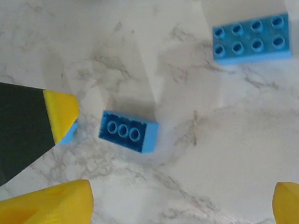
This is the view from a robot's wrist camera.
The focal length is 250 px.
how far do my fingers have to go to hit the studs-up brick @ (252, 39), each way

right 5.6cm, up 3.2cm, forward 13.5cm

